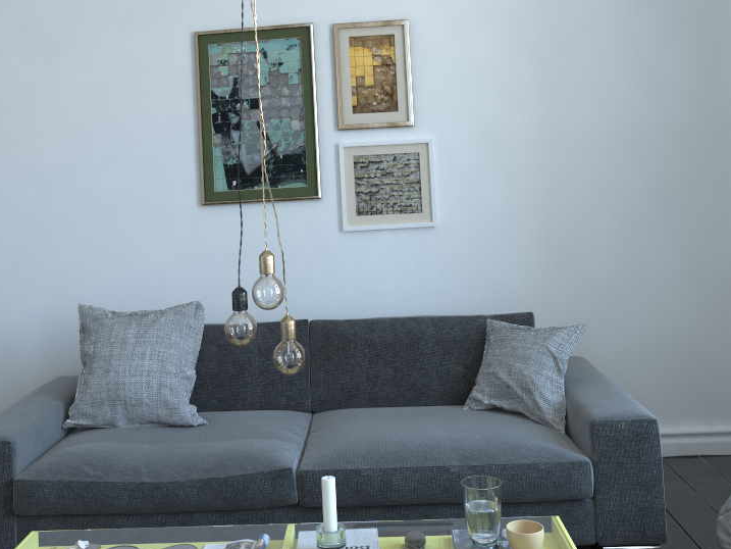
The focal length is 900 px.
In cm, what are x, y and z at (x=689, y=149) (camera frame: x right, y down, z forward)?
(147, -57, 412)

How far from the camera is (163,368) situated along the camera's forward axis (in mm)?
3548

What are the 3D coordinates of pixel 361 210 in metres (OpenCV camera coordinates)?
(-0.02, -0.29, 4.15)

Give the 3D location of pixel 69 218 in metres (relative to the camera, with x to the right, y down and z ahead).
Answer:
(-1.39, -0.26, 4.17)

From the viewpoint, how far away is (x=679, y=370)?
166 inches

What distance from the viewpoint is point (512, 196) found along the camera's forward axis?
13.6 ft

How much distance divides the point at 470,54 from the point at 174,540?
382 inches

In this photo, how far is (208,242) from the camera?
4172mm

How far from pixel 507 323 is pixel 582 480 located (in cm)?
86

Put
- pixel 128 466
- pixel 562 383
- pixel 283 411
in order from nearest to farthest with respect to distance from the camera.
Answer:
1. pixel 128 466
2. pixel 562 383
3. pixel 283 411

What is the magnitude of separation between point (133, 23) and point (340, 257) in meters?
1.47

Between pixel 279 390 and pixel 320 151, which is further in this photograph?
pixel 320 151

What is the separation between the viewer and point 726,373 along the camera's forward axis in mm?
4221

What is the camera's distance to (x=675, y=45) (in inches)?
160

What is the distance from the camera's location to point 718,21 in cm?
406

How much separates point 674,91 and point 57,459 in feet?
9.90

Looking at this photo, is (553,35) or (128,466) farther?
(553,35)

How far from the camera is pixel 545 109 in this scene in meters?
4.10

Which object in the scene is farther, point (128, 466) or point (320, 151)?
point (320, 151)

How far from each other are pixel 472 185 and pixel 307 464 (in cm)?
161

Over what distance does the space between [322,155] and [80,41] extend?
4.18ft

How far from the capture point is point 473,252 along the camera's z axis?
164 inches

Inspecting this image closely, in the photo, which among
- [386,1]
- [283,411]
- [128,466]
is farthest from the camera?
[386,1]
